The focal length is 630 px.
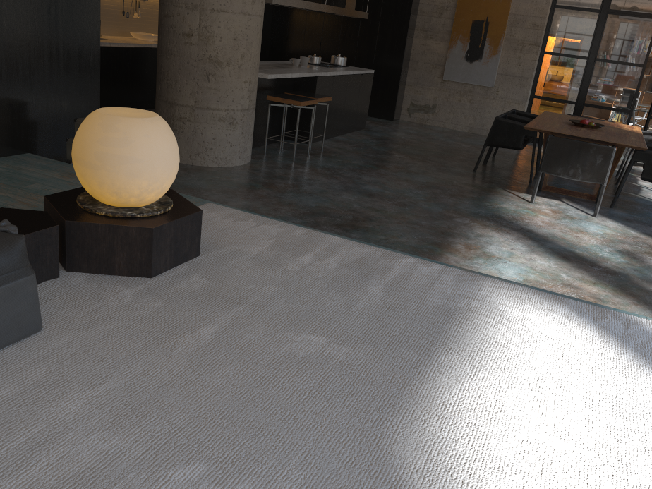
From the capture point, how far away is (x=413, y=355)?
2.34 meters

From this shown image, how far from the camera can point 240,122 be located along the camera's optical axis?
21.8 feet

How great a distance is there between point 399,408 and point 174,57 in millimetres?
5205

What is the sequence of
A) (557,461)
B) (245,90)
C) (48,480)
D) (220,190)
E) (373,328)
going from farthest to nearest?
(245,90) > (220,190) > (373,328) > (557,461) > (48,480)

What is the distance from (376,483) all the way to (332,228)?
140 inches

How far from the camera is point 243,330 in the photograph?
2357 millimetres

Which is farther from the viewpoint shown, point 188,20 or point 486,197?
point 486,197

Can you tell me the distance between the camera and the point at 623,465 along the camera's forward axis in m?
1.88

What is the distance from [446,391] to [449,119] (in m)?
10.1

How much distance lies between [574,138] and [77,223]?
6.30 metres

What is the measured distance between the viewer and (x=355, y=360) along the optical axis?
2.26 meters

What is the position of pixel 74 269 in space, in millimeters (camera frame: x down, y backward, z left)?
(105, -2643, 1066)

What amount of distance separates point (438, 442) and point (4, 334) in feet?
4.64

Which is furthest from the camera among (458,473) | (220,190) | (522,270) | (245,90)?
(245,90)

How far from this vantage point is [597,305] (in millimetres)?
3082

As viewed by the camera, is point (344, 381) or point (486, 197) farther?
point (486, 197)

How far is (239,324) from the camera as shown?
2396 millimetres

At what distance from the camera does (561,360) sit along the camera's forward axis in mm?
2476

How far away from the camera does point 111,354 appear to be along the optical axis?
2090mm

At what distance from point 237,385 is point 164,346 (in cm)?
34

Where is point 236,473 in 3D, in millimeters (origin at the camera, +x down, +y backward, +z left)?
(598, -1629, 235)

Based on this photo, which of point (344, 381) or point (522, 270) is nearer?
point (344, 381)

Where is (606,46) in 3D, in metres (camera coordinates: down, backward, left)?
(-3.32, -10.53, -4.70)
